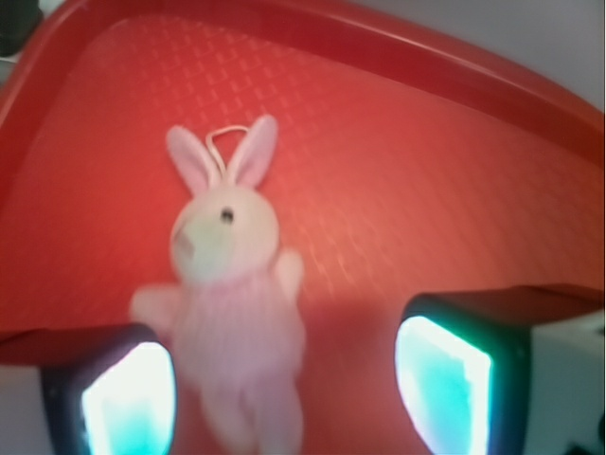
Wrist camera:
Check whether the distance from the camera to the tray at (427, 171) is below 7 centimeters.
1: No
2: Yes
1

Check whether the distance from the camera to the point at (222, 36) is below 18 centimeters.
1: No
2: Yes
2

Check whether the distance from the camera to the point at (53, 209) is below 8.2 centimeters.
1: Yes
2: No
2

